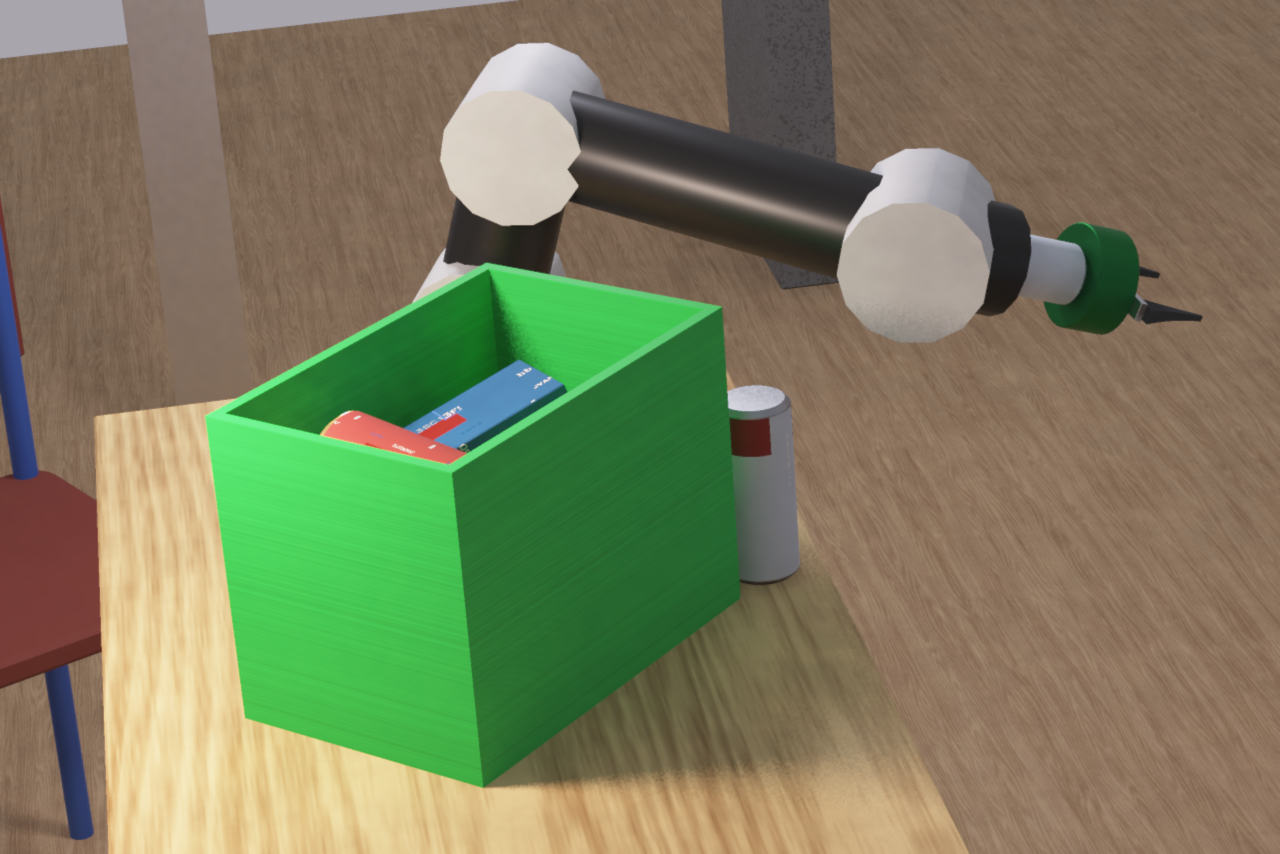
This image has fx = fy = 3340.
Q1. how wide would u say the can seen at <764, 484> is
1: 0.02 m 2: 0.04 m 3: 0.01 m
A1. 2

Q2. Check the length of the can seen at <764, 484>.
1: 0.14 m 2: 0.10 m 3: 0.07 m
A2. 1

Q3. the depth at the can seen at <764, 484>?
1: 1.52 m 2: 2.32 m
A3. 2

